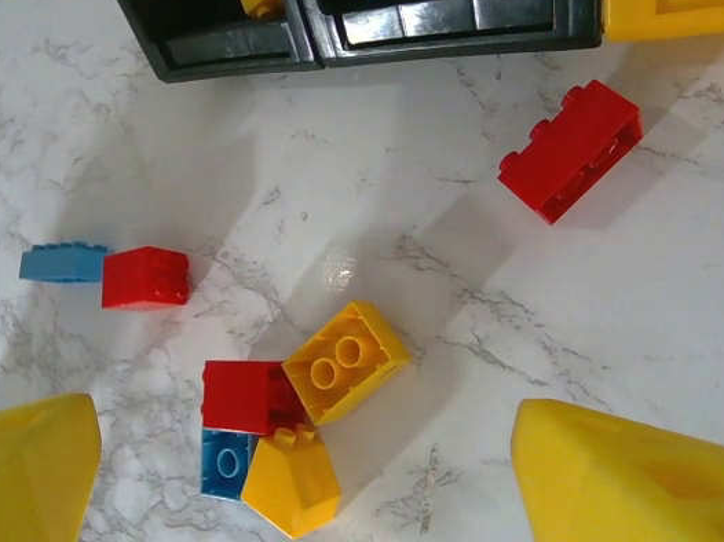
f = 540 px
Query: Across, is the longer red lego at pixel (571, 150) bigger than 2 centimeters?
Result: Yes
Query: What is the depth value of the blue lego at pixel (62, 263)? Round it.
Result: The blue lego at pixel (62, 263) is at a depth of 35 centimeters.
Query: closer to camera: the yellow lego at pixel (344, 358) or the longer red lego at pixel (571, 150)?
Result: Comparing the yellow lego at pixel (344, 358) with the longer red lego at pixel (571, 150), the nearer to the camera is the longer red lego.
